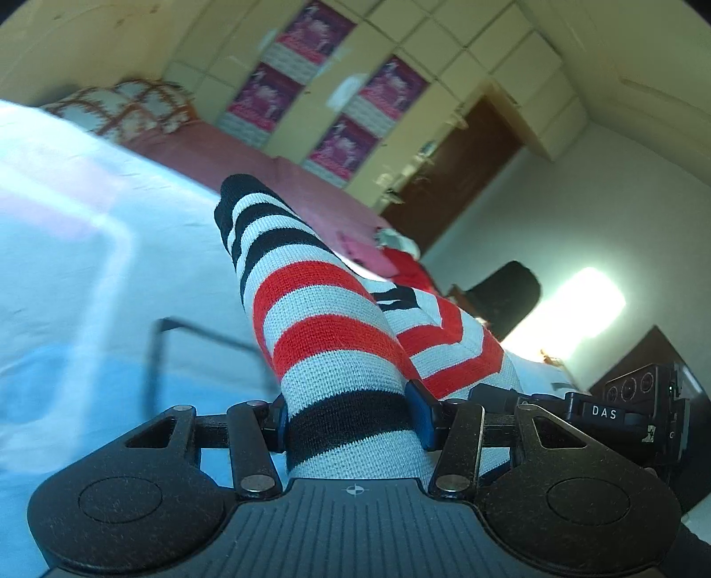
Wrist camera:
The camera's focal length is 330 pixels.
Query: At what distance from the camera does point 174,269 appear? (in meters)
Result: Looks like 0.283 m.
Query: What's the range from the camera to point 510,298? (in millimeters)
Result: 2861 mm, roughly.
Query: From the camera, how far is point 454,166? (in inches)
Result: Maybe 128.5 in.
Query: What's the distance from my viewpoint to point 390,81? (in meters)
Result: The depth is 2.104 m.
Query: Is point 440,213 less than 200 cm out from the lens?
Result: No
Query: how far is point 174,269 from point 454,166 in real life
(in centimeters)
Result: Best guess: 355.3 cm.
